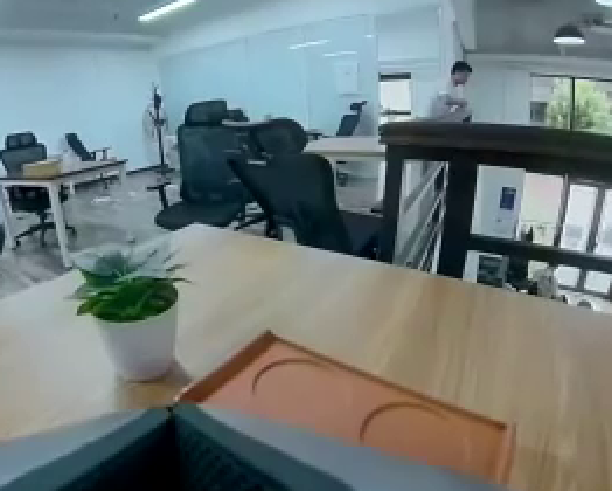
> Which would the camera see as farther away: the spot at (386, 43) or the spot at (202, 68)?
I think the spot at (202, 68).
> The spot at (377, 1) closer than the spot at (38, 288)?
No
> Based on this photo, what's the distance between the spot at (386, 43) and the spot at (426, 424)?
Straight line: 551 cm.
